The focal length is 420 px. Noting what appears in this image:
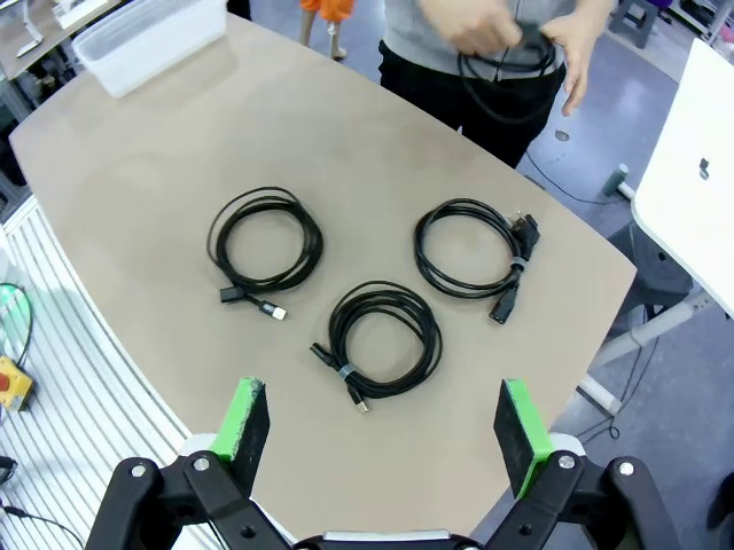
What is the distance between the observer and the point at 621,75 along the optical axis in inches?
83.80

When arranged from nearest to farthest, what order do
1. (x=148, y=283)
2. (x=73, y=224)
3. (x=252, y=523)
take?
1. (x=252, y=523)
2. (x=148, y=283)
3. (x=73, y=224)

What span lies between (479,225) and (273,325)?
0.319m

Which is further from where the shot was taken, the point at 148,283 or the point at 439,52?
the point at 439,52

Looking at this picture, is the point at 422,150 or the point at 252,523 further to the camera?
the point at 422,150

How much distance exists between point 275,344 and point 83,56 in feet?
2.343

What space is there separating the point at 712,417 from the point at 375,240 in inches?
69.68

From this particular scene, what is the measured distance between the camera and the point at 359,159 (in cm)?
61.8

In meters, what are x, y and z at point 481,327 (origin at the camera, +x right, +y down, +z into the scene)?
(0.143, 0.053, 0.517)

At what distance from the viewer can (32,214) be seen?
2.459 ft

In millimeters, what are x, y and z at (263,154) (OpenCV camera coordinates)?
(-169, -209, 622)

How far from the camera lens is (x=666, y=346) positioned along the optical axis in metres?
1.417

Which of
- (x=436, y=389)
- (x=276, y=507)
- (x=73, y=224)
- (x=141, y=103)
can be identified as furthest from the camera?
(x=141, y=103)

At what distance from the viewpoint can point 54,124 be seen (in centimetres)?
66.9

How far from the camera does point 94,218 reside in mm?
572

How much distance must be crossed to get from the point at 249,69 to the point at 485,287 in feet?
1.982

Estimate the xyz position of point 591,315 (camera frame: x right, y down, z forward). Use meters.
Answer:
(0.313, 0.042, 0.527)

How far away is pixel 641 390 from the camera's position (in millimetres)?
1349

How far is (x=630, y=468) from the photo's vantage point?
0.082 meters

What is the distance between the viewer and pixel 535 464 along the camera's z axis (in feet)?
0.315

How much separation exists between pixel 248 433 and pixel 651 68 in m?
3.397

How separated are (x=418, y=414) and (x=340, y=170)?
369 mm

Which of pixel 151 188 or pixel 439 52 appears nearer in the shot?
pixel 151 188
